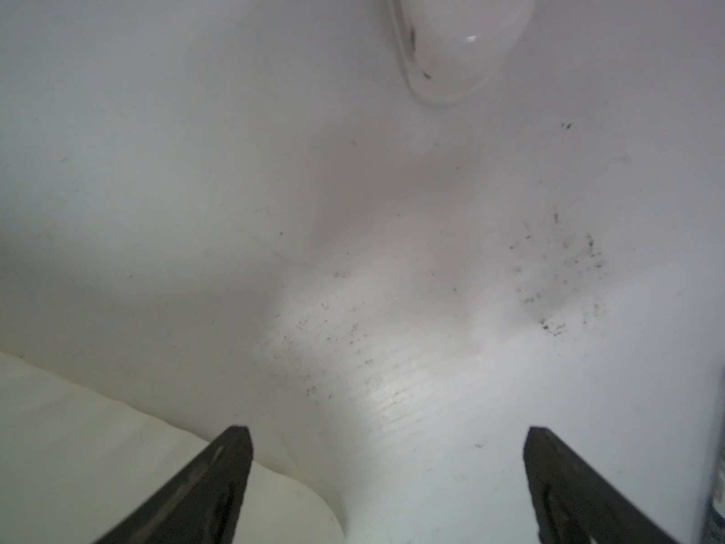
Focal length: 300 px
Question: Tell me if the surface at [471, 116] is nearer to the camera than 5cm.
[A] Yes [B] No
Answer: B

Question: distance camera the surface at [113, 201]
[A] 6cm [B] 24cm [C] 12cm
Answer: C

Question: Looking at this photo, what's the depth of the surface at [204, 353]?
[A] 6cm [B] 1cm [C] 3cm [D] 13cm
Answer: D

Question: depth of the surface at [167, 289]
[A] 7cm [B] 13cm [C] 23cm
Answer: B

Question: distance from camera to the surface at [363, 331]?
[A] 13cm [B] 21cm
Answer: A

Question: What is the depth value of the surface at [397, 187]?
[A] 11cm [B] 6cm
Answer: A

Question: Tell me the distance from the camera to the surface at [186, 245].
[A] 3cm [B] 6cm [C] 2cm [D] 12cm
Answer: D

